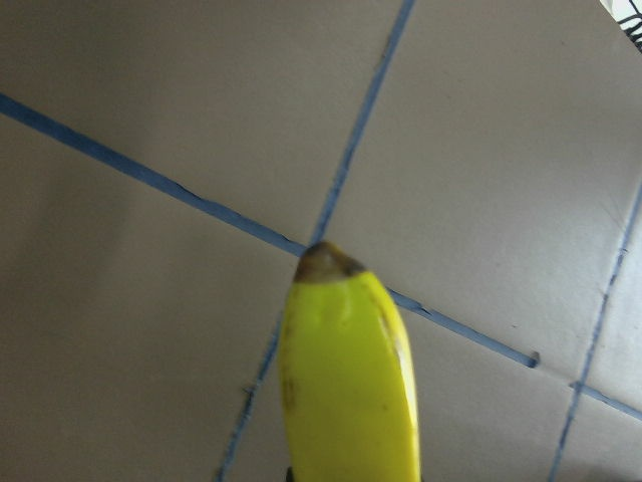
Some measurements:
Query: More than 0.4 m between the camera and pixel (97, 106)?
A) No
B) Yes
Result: A)
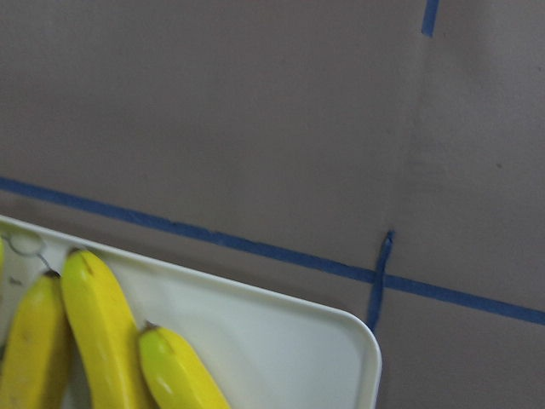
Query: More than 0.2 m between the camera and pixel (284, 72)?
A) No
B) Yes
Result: B)
